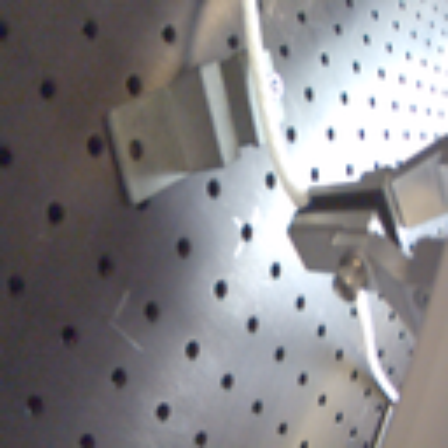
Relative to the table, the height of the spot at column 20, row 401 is 0.00 m.
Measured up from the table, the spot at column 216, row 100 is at 0.03 m.
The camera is 0.14 m above the table.
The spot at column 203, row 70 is 0.03 m above the table.
